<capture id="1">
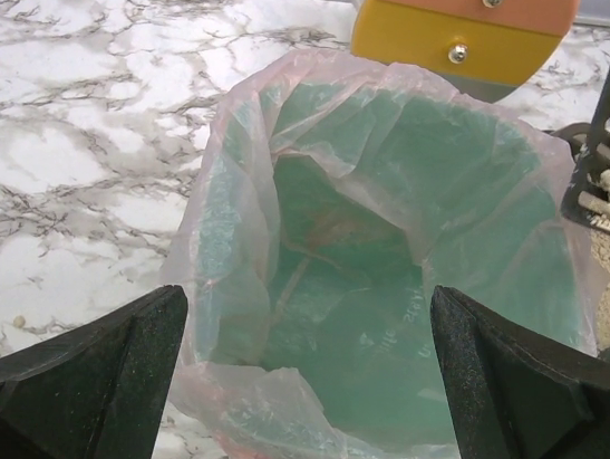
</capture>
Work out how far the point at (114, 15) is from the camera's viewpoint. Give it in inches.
23.4 inches.
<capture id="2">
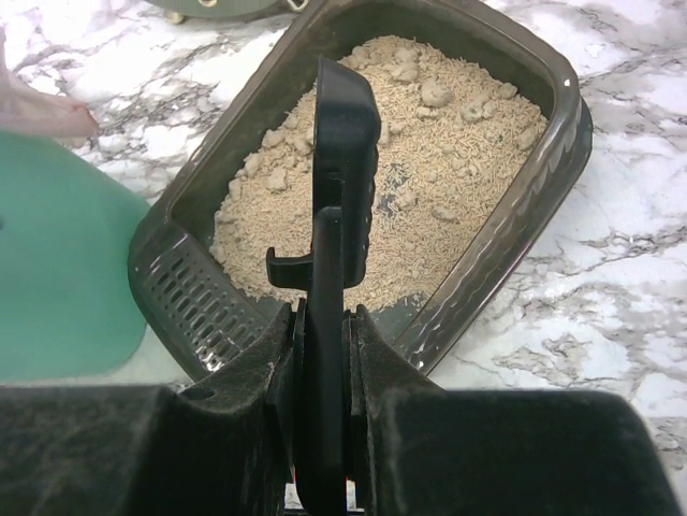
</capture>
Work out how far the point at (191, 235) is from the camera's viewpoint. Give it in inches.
13.6 inches.
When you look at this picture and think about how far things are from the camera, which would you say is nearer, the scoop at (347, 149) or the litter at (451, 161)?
The scoop.
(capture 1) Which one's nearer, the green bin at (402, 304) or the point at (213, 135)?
The point at (213, 135).
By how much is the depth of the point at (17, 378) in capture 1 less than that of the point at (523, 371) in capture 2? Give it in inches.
10.2 inches.
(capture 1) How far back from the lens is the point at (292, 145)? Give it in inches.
11.0 inches.
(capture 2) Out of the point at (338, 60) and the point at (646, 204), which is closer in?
The point at (646, 204).
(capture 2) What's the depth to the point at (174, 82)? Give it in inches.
18.7 inches.
